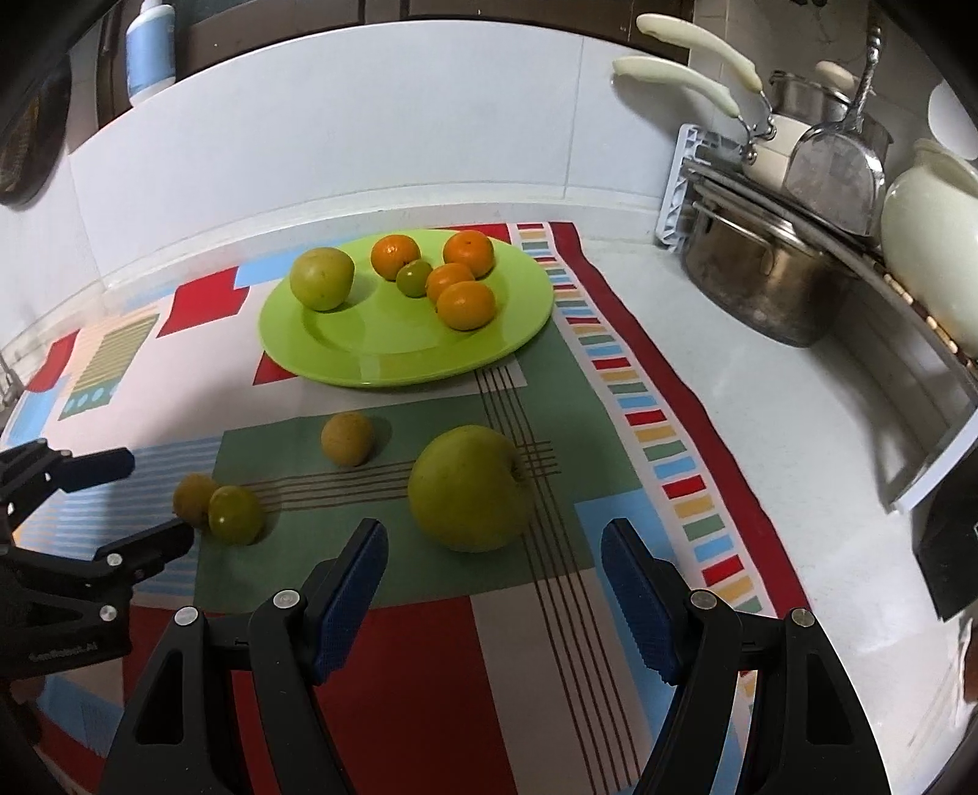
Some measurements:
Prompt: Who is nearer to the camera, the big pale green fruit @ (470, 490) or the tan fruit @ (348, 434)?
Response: the big pale green fruit

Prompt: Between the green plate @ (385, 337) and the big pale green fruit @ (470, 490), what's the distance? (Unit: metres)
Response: 0.15 metres

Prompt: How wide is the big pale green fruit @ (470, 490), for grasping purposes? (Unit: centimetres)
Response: 4 centimetres

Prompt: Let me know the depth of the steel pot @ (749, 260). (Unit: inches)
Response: 10 inches

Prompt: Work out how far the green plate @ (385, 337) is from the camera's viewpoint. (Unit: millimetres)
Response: 239 millimetres

